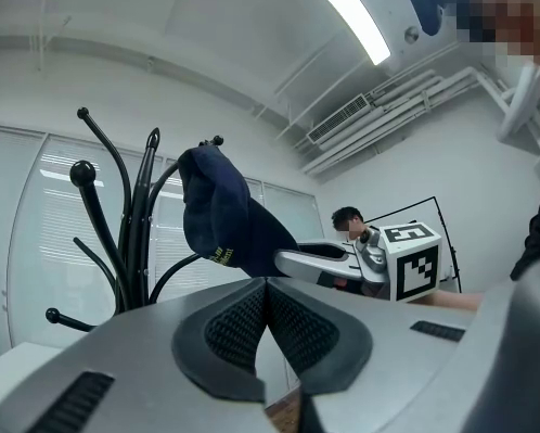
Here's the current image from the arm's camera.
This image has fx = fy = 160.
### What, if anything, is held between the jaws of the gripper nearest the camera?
Nothing

### What distance is there between the cap at (217,216) and the spot at (272,128)?
approx. 243.9 cm

### The coat rack at (133,229) is how far from the camera?
approx. 20.7 cm

### How far off is the cap at (217,216) from whoever took this picture?
approx. 18.6 cm

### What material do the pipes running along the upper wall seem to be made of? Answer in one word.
Metal

### how far away is the spot at (307,129) from the camera in this shot
approx. 225.4 cm

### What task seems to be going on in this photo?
A dark blue cap is being hung on or taken off a black rack with a gripper.

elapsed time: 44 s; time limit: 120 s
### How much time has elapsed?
44 s

